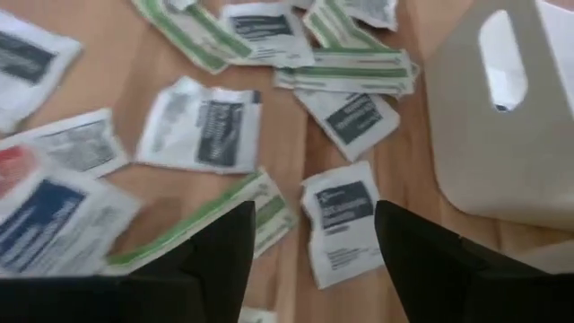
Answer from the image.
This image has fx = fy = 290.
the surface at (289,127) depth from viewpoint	165 mm.
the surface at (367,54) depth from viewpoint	192 mm.
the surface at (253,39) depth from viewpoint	177 mm.
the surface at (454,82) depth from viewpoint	174 mm.
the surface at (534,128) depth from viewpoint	118 mm.
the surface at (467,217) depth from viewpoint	176 mm.
